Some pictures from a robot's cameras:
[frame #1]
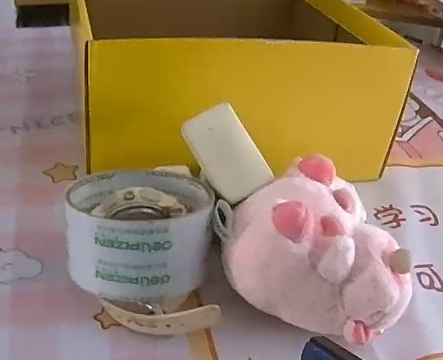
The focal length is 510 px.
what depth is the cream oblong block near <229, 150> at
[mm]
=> 279 mm
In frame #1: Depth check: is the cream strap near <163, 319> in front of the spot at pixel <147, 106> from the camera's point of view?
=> yes
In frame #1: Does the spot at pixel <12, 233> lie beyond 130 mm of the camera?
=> yes
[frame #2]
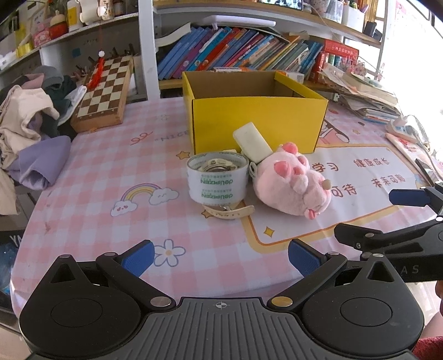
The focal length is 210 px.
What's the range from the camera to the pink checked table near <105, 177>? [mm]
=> 322 mm
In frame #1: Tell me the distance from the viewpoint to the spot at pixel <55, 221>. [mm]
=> 326 mm
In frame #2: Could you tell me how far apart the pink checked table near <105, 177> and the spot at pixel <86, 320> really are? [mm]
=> 330 mm
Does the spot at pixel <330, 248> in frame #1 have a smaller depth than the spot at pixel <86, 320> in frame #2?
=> no
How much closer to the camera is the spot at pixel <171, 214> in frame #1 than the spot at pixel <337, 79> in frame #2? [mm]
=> 290 mm
